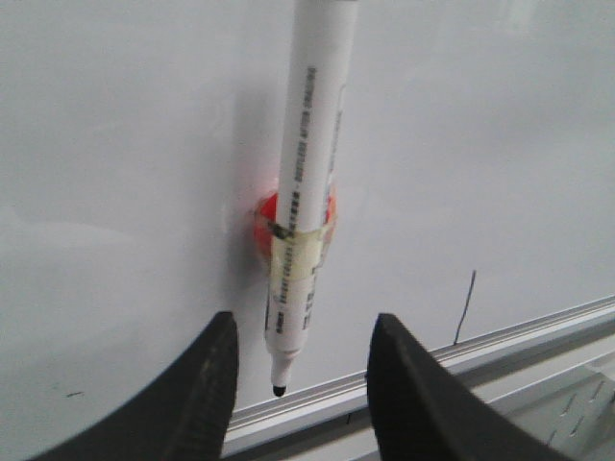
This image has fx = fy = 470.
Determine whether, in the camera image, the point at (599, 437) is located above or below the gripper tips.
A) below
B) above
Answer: A
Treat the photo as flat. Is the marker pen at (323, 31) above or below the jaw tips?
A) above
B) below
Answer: A
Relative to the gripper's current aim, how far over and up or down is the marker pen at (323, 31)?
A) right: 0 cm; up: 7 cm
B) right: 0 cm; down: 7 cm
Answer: A
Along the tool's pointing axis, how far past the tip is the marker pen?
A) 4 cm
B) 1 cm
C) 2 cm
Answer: C
